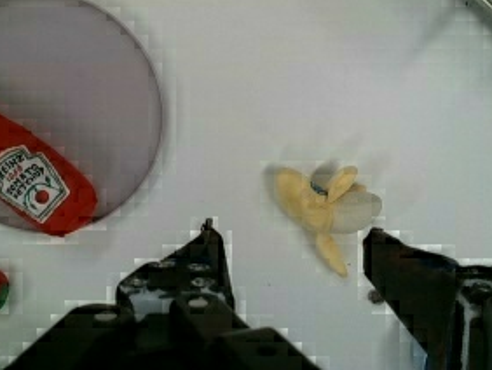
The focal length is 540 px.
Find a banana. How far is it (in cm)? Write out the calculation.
Location: (323, 206)
Edge pixels: (303, 227), (357, 183)
Span in pixels = √((357 - 303)² + (227 - 183)²) = 70 px
Actual span ≈ 7.4 cm
Distance from the camera = focal length × actual span / span in pixels = 540 × 7.4 / 70 = 57.1 cm
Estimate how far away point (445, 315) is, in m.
0.128
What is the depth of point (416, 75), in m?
0.579
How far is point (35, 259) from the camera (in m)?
0.568
